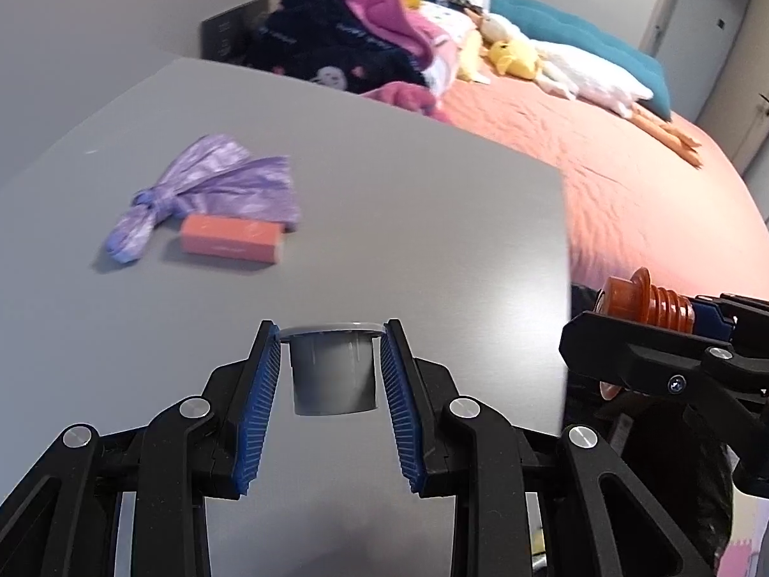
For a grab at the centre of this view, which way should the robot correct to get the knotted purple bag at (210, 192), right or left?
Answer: Left.
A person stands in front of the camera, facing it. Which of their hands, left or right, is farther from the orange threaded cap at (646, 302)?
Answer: Right.
